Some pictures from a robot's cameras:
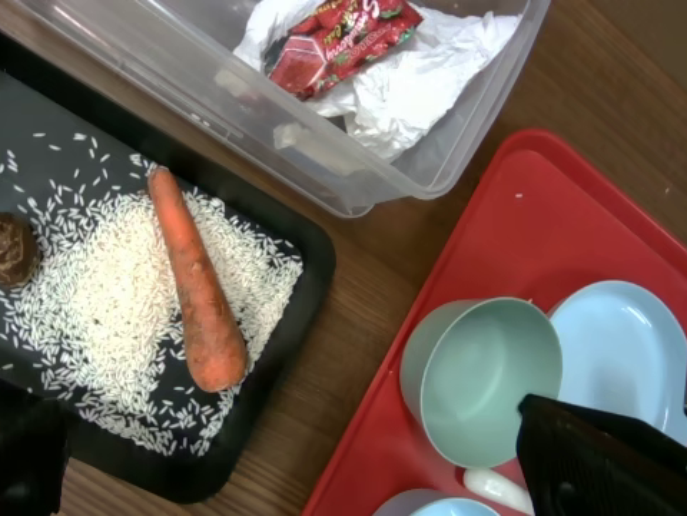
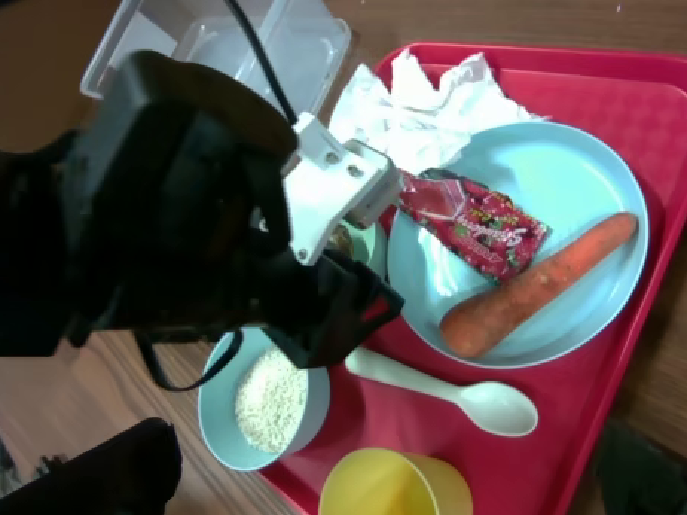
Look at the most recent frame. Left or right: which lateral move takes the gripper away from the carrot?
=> left
